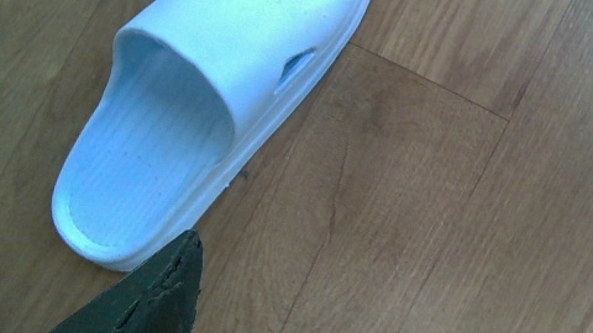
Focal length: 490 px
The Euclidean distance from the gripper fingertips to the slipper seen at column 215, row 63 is 163 millimeters.
